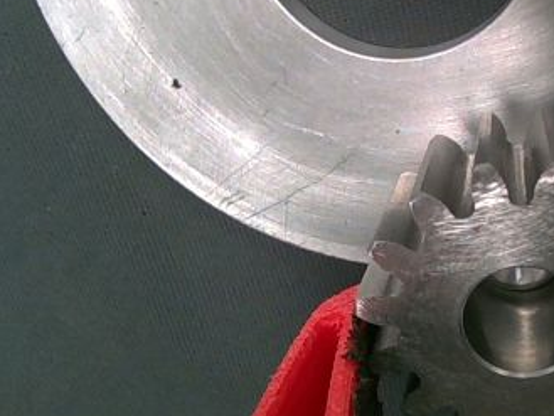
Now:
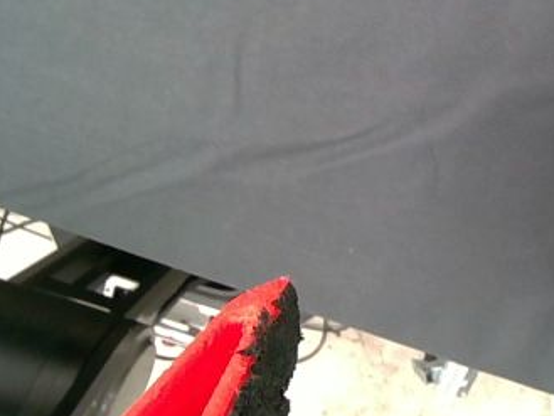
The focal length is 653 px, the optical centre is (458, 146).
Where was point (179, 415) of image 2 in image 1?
on the gripper
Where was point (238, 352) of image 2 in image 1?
on the gripper
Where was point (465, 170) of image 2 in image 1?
out of view
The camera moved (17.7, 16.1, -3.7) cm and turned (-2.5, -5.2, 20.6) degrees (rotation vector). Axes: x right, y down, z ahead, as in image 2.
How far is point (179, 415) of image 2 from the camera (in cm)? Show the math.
In image 1: it moves with the camera, so can't triangulate
Estimated depth ≈ 7.1 cm
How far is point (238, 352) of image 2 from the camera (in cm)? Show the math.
In image 1: it moves with the camera, so can't triangulate
Estimated depth ≈ 7.9 cm
